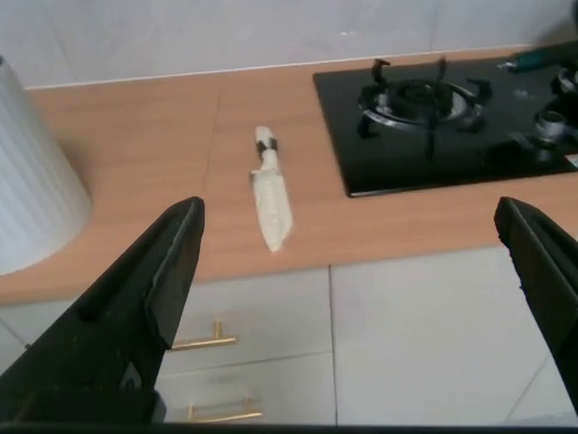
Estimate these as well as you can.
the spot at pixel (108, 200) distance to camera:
0.546 m.
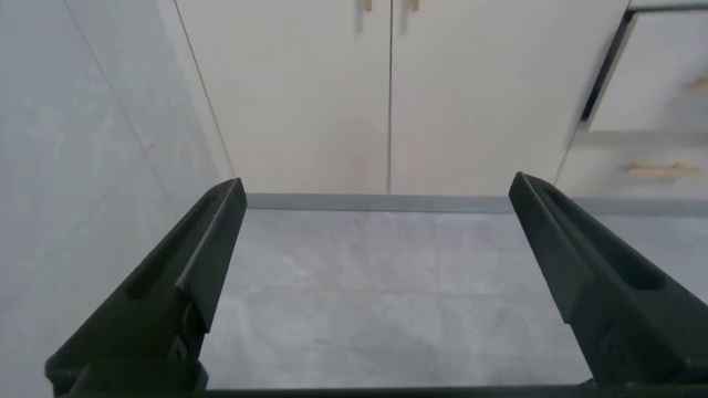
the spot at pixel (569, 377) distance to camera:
0.692 m.
